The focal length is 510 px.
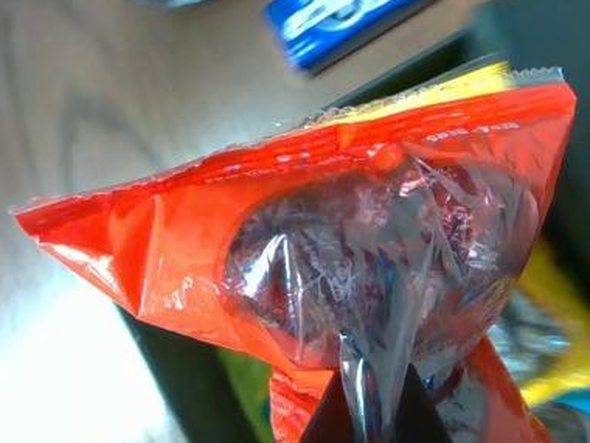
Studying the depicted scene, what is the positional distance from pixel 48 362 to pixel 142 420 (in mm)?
67

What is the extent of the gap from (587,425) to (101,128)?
295 mm

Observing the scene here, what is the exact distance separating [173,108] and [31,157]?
0.093m

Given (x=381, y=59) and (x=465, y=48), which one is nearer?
(x=465, y=48)

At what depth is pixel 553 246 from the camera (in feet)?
0.653

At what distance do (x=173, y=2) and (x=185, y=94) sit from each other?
1.91 inches

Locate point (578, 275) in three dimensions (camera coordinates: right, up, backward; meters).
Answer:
(0.116, -0.022, -0.192)

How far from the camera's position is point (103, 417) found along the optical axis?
31.4cm

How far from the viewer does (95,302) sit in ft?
1.029

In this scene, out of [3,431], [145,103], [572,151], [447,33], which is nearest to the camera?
[572,151]

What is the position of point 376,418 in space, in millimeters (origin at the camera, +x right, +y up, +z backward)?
(12, -29, -73)

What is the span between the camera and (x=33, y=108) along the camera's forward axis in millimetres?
321

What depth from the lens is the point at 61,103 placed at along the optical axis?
0.316 m

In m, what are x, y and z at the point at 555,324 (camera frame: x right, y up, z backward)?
(0.103, -0.041, -0.188)

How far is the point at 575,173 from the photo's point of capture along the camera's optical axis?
0.174m

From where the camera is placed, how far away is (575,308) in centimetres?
18.7

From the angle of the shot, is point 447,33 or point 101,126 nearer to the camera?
point 447,33

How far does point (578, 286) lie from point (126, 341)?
24.6 cm

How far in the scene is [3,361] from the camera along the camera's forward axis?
13.01 inches

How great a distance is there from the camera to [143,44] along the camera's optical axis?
11.88 inches

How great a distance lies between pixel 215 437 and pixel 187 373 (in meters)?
0.030

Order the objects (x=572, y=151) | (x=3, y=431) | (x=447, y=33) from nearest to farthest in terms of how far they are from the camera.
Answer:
(x=572, y=151), (x=447, y=33), (x=3, y=431)

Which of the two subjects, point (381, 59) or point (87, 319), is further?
point (87, 319)
